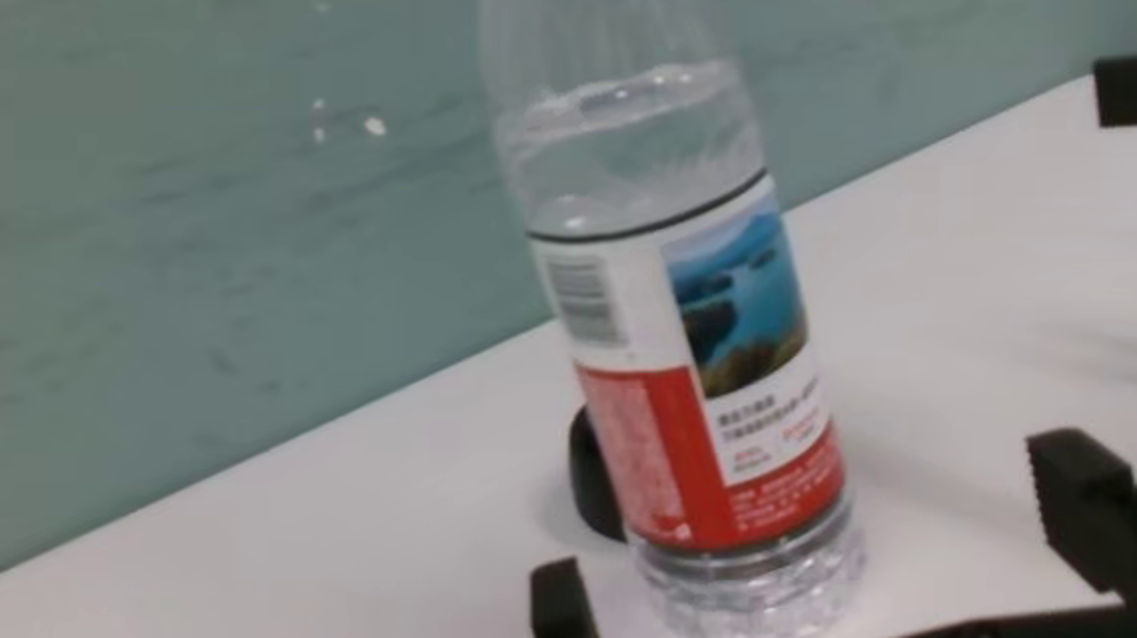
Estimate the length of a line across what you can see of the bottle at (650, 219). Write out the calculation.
Physical span ≈ 6.1 cm
Endpoints: (536, 257), (769, 180)
Span in the image = √((769 − 536)² + (257 − 180)²) = 245 px
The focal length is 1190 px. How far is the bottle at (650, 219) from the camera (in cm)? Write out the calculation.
Distance from the camera = focal length × physical span / span in the image = 1190 × 6.1 / 245 = 29.6 cm
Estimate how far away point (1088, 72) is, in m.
0.752
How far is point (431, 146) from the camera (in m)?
0.576
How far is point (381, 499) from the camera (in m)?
0.485
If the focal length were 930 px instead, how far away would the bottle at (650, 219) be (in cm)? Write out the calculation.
Distance from the camera = focal length × physical span / span in the image = 930 × 6.1 / 245 = 23.2 cm
